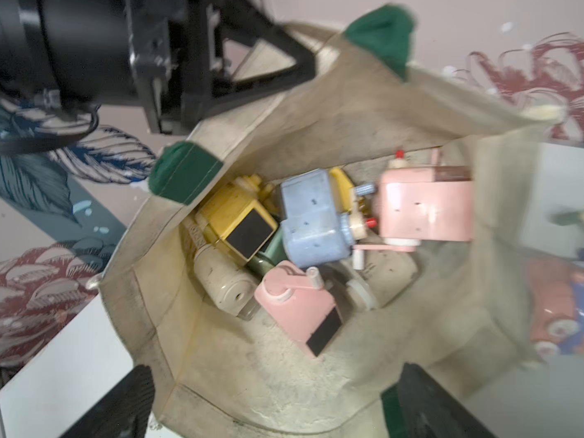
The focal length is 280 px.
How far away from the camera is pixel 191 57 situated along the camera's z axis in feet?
0.417

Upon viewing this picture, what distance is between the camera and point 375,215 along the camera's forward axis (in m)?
0.293

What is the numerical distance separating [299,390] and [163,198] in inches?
9.07

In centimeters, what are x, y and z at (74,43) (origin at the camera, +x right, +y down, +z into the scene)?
(-9.2, -6.9, 11.3)

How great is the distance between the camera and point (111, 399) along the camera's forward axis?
7.3 centimetres

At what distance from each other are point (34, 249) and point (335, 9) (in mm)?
629

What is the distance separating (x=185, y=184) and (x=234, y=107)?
0.053m

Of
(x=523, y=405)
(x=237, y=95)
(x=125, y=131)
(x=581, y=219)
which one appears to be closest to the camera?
(x=237, y=95)

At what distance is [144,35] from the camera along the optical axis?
107 millimetres

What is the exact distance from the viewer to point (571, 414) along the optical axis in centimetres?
23.5

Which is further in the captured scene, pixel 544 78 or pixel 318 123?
pixel 544 78

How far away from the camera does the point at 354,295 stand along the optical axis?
0.978 ft

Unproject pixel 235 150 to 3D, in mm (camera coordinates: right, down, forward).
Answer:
(-38, -42, 182)

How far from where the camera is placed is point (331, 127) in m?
0.298

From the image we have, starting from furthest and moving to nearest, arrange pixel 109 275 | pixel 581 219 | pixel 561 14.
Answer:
1. pixel 561 14
2. pixel 581 219
3. pixel 109 275

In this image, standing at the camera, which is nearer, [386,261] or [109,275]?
[109,275]

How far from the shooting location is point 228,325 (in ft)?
1.077

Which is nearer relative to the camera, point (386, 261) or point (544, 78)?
point (386, 261)

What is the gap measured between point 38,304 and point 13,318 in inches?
1.34

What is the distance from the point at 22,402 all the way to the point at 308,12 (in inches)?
29.21

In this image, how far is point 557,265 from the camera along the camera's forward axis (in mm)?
242

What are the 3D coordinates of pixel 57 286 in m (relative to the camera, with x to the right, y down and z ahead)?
(-0.398, 0.107, 0.448)

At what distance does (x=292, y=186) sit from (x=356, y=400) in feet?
0.632
